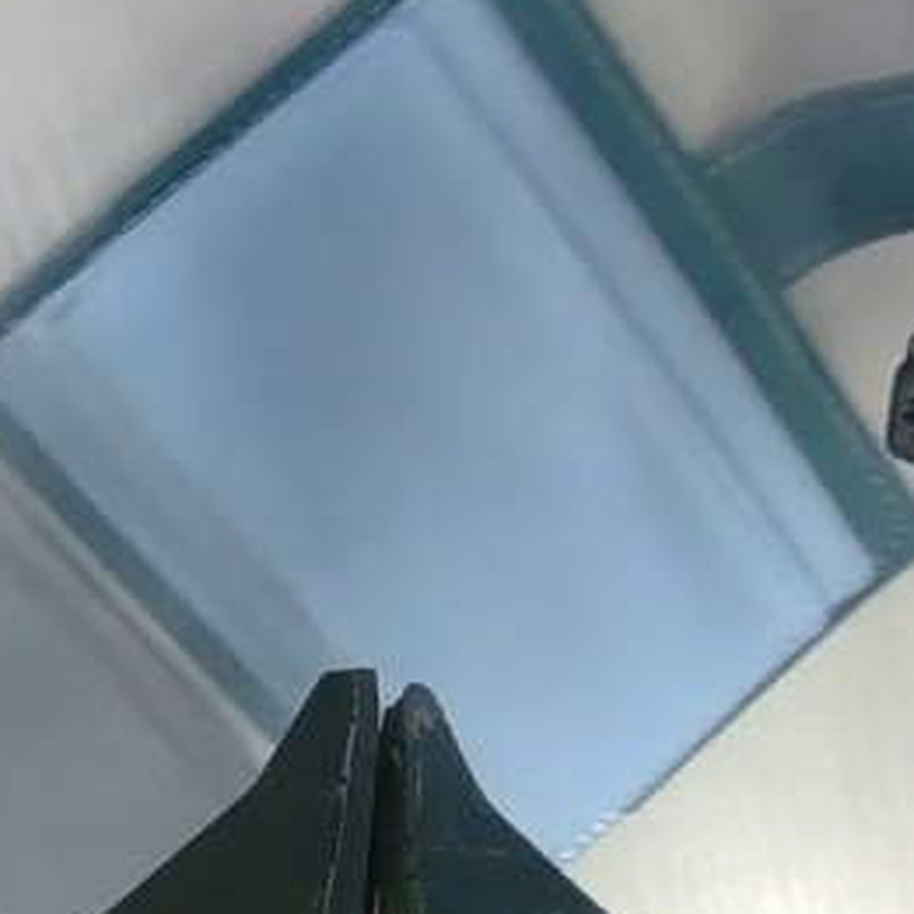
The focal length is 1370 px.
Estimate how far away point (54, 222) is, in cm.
15.5
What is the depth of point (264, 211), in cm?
15.2
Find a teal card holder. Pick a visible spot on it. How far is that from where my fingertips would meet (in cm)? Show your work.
Where the fingertips would meet: at (373, 721), depth ≈ 14.9 cm
Teal card holder: at (428, 383), depth ≈ 16.1 cm
Ahead = object depth - fingertip depth = 16.1 - 14.9 = 1.2 cm
Right of the fingertips ≈ 0.7 cm
Down from the fingertips ≈ -3.8 cm
Total distance = sqrt(ahead^2 + right^2 + down^2) = sqrt(1.2^2 + 0.7^2 + (-3.8)^2) = 4.0 cm
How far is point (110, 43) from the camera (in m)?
0.15
